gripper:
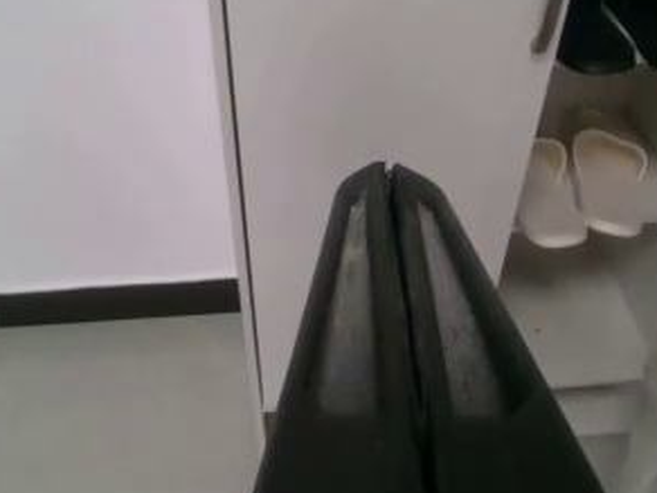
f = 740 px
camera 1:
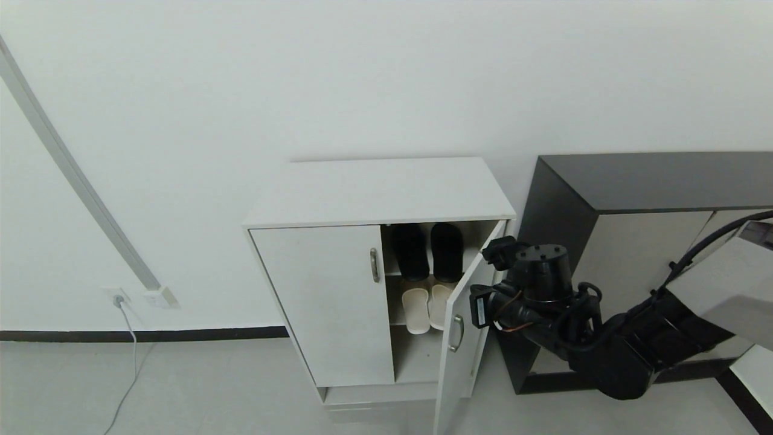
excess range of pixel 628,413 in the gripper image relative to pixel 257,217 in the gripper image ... 16.2 inches
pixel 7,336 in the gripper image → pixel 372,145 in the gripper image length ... 33.2 inches
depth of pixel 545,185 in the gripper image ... 36.1 inches
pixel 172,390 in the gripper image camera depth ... 46.5 inches
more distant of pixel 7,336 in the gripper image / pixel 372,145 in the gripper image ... Pixel 7,336 in the gripper image
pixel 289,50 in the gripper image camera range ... 23.1 inches
